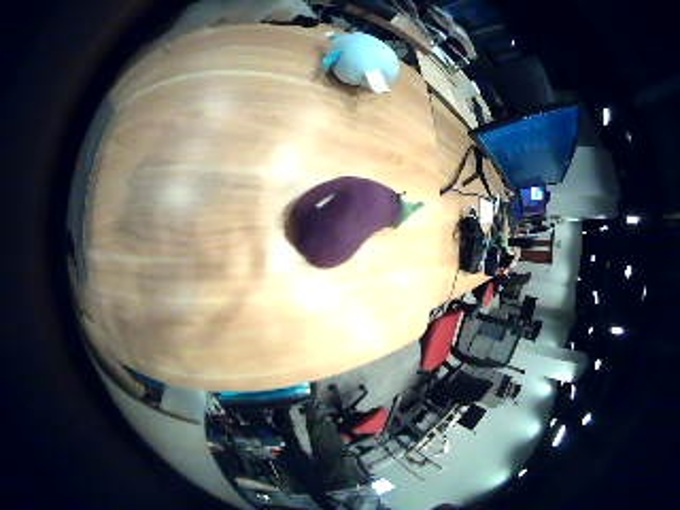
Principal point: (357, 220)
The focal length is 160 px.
Operator: Work out which of the surface at (x=358, y=351) and the surface at (x=358, y=192) is closer to the camera.
(A) the surface at (x=358, y=351) (B) the surface at (x=358, y=192)
Robot: (B) the surface at (x=358, y=192)
Operator: The surface at (x=213, y=226) is how far from the camera?
(A) 208 mm (B) 142 mm
Robot: (B) 142 mm
Operator: The surface at (x=481, y=334) or the surface at (x=383, y=302): which one is nearer the camera?
(A) the surface at (x=481, y=334) (B) the surface at (x=383, y=302)
Robot: (B) the surface at (x=383, y=302)
Operator: what is distance of the surface at (x=232, y=154) to the camera
(A) 146 mm (B) 300 mm (C) 616 mm (D) 1264 mm
Robot: (A) 146 mm
Operator: How much distance separates the camera from the surface at (x=370, y=353)?
(A) 481 mm (B) 262 mm
Robot: (B) 262 mm
